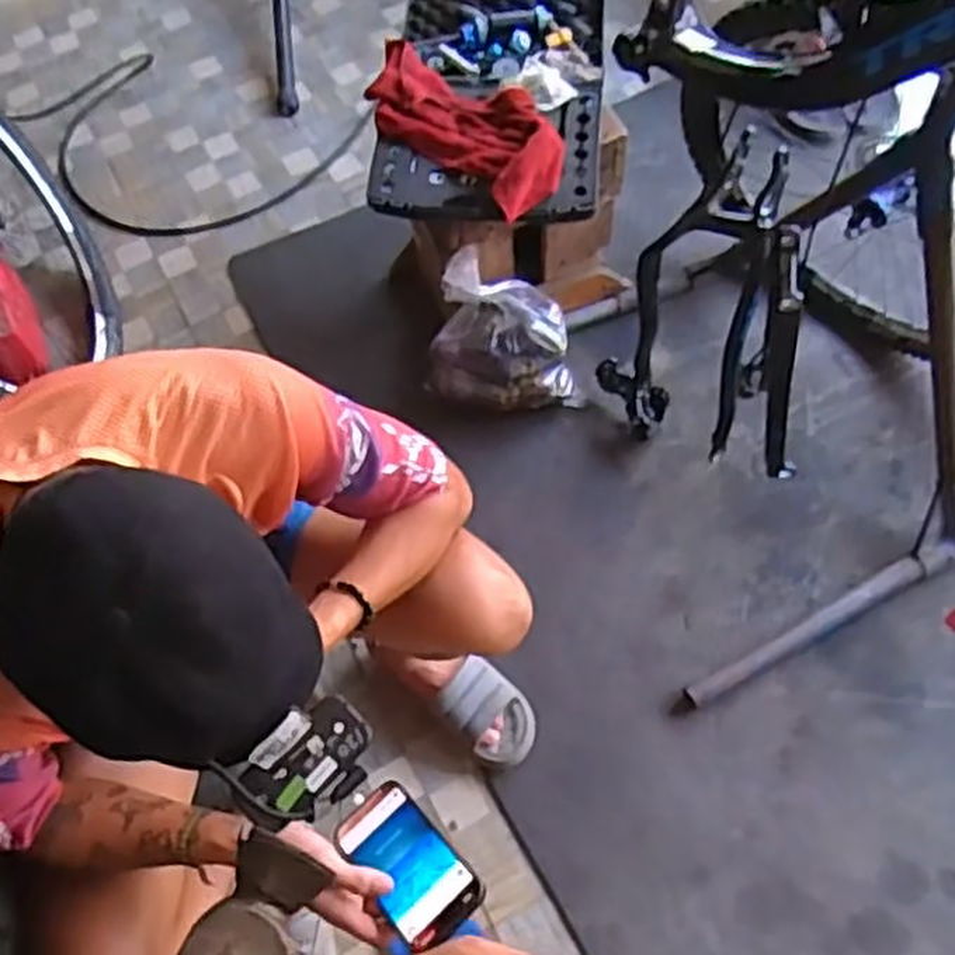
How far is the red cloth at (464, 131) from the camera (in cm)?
138.6
